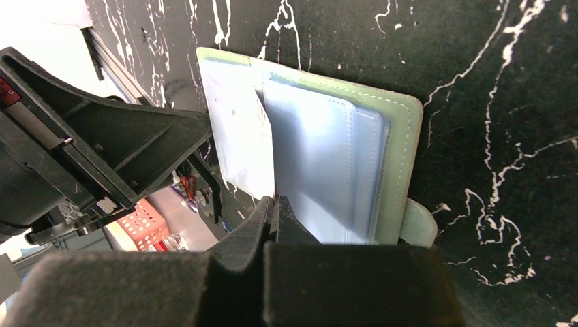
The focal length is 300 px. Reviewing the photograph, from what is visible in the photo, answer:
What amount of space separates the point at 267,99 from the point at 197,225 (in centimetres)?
34.0

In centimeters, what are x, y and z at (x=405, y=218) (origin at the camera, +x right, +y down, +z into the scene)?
(4.8, 2.1, 12.2)

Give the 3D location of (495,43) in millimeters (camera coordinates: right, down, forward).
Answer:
(55, -33, 78)

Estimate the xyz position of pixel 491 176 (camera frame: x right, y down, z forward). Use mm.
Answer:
(63, 3, 92)

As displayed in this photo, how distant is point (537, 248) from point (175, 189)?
1.460 ft

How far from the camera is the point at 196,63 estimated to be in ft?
0.725

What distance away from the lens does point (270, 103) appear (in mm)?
155

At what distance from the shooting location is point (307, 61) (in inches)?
5.25

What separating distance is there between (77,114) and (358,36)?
6.38 inches

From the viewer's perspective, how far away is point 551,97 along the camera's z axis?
7.3 centimetres

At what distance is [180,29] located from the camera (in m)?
0.219

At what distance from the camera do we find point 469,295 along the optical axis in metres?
0.116

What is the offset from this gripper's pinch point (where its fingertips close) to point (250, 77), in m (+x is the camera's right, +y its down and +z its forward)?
(-0.013, -0.066, 0.012)

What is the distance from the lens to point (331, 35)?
0.117m

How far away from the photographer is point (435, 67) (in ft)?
0.301

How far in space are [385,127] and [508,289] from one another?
7.1 cm

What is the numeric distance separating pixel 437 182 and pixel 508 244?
1.15 inches

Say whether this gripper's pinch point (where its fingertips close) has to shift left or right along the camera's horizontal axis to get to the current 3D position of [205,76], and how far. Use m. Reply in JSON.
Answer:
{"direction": "left", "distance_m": 0.048}

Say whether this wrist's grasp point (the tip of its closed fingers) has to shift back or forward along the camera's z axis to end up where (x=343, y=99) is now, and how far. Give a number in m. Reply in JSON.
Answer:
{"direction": "back", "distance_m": 0.029}

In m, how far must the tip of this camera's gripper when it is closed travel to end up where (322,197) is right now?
0.025

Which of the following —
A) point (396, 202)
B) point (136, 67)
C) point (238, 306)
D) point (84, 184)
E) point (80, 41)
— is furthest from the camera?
point (80, 41)

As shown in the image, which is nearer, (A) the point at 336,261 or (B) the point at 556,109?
(A) the point at 336,261

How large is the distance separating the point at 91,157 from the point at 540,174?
0.661 ft

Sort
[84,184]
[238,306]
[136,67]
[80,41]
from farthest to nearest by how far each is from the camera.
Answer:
[80,41] > [136,67] > [84,184] > [238,306]

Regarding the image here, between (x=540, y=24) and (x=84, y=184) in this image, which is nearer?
(x=540, y=24)

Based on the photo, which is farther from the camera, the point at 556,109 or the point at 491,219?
the point at 491,219

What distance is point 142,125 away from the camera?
19.2 centimetres
